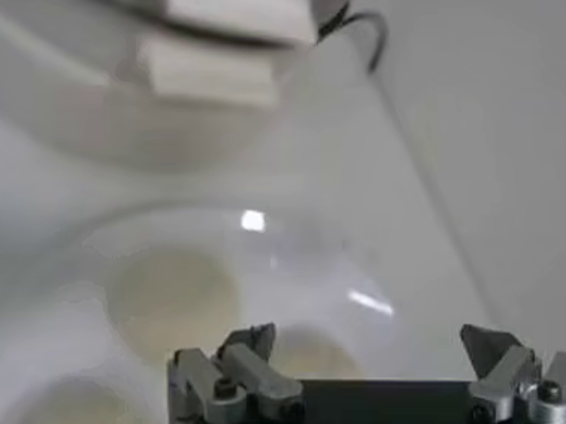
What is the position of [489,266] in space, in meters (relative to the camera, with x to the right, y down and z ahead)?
(0.218, 0.057, 0.498)

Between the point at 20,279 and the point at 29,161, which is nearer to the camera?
the point at 20,279

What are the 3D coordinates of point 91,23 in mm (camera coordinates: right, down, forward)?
(-110, -110, 306)

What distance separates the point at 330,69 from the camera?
55.5 centimetres

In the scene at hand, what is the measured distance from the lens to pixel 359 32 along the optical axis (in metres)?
0.617

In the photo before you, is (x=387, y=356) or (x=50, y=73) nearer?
(x=50, y=73)

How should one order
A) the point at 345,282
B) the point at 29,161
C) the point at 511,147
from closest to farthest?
the point at 29,161 < the point at 345,282 < the point at 511,147

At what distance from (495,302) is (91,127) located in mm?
390

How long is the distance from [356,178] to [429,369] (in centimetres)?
19.1

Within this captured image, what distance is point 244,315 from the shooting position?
14.03 inches

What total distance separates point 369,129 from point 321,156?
83 millimetres

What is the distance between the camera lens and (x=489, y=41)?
0.490 meters

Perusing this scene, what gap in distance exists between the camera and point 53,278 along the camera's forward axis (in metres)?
0.313

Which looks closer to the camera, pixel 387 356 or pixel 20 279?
pixel 20 279

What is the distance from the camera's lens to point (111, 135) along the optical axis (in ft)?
1.213

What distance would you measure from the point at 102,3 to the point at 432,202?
35.2 cm

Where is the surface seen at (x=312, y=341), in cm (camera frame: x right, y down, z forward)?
(2.3, 9.6, 36.7)

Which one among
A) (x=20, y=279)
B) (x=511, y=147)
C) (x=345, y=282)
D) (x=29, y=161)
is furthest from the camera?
(x=511, y=147)

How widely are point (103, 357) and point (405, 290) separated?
248mm

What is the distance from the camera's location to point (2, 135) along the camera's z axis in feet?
1.186

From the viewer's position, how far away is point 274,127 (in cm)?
47.0

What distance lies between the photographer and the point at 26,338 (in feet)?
0.959

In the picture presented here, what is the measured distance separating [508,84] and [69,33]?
1.252 ft
